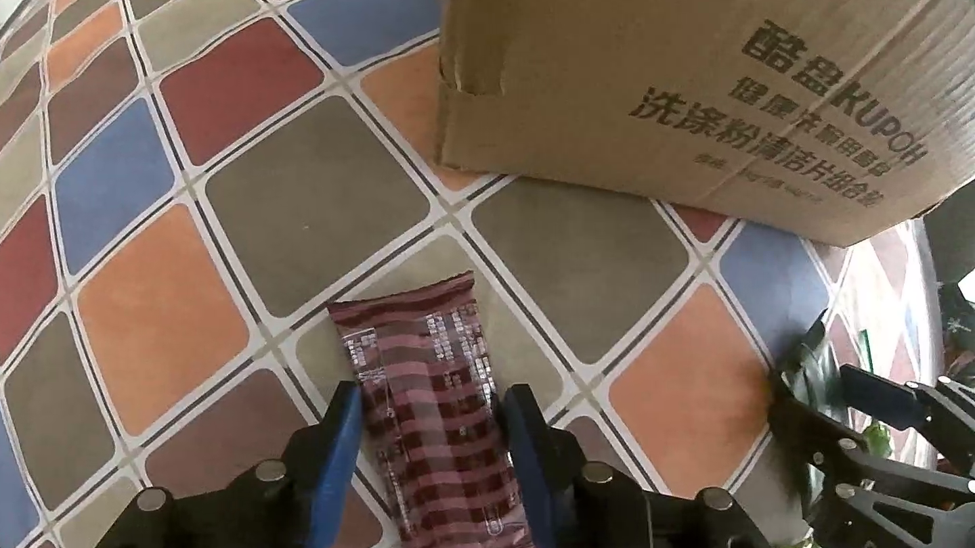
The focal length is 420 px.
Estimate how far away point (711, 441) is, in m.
0.122
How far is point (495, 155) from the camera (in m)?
0.126
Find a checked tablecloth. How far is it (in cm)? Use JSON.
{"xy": [154, 302], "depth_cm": 12.8}
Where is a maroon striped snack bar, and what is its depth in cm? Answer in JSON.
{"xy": [418, 343], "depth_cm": 12.2}
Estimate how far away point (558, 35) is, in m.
0.074
